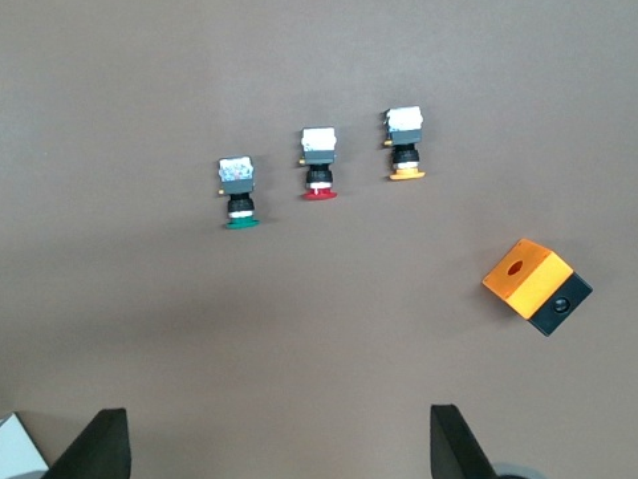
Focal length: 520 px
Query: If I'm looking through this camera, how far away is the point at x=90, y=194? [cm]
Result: ~57.3 cm.
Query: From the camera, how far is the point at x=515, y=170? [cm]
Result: ~58.7 cm.
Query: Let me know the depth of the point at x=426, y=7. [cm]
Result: ~54.6 cm.
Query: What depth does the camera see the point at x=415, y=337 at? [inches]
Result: ~24.6 in.
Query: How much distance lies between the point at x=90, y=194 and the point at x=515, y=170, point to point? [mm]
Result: ~483 mm.
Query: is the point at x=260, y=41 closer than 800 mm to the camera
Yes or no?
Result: Yes.
